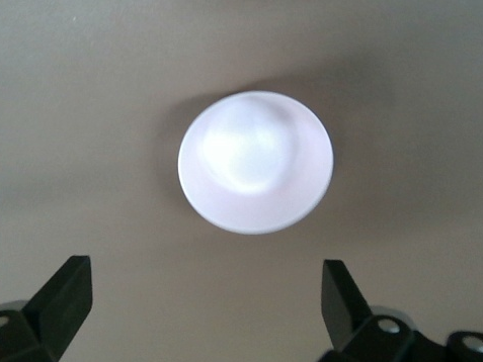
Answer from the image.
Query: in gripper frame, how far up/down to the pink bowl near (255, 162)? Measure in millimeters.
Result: up 22 mm
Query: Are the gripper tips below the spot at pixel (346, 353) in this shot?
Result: no
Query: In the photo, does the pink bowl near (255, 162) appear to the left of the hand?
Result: no
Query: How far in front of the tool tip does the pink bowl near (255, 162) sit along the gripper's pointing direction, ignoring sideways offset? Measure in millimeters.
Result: 176 mm
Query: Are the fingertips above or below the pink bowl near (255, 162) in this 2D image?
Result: below
